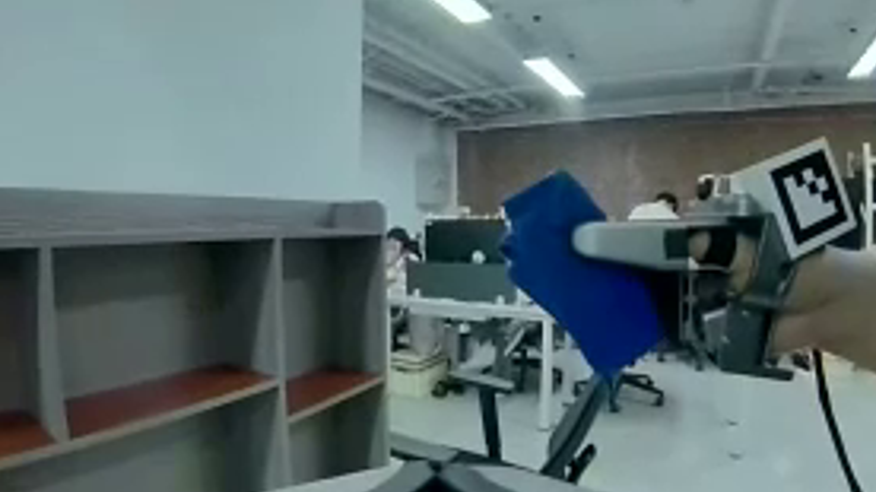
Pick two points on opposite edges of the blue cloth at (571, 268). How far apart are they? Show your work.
Real span ~ 14.1 cm
Edges: (525, 192), (629, 363)
Span in the image = sqrt((629 - 525)**2 + (363 - 192)**2) = 200 px
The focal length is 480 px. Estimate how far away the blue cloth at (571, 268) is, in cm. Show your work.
Depth = focal length * real span / span in the image = 480 * 14.1 / 200 = 33.8 cm
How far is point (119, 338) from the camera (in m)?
0.583
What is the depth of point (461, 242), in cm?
313.8
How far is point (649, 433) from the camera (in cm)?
265.7
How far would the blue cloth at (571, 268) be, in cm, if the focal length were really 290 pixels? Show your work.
Depth = focal length * real span / span in the image = 290 * 14.1 / 200 = 20.4 cm
